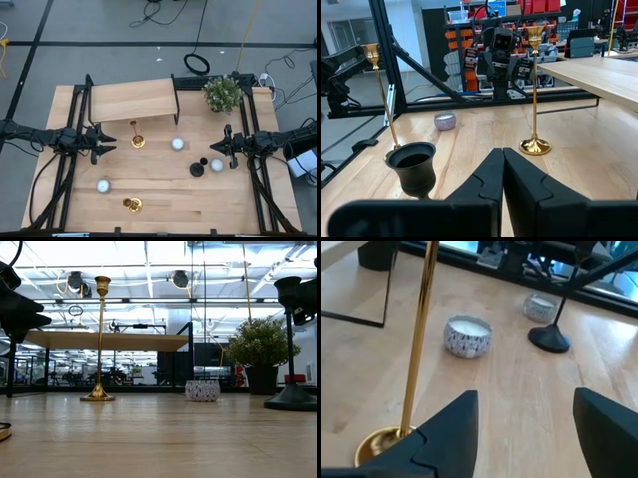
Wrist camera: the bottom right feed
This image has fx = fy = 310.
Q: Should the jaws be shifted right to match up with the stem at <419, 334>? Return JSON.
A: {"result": false}
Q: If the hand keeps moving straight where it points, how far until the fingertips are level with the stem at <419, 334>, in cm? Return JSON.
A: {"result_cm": 8.2}
